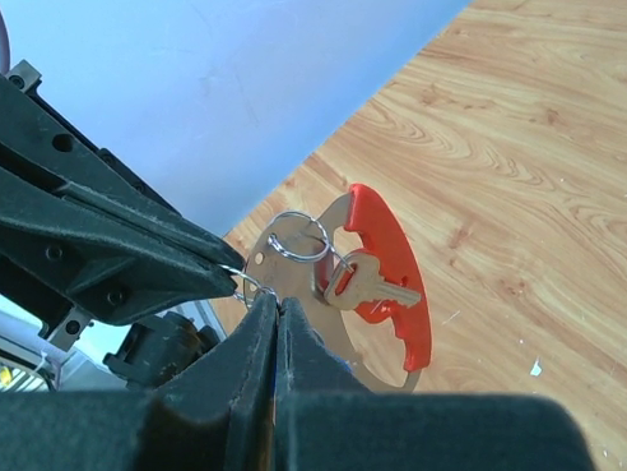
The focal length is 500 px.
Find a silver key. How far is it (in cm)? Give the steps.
Pixel: (365, 286)
Edges: (370, 255), (373, 301)
Apparent size = √((373 − 370)² + (301 − 255)²) = 46 px
Physical size ≈ 2.0 cm
Depth = focal length × physical size ÷ apparent size = 500 × 2.0 ÷ 46 = 21.7 cm
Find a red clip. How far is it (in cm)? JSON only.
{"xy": [371, 218], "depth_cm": 20.7}
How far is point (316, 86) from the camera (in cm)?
80.1
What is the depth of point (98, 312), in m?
0.201
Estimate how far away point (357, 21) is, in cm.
78.1
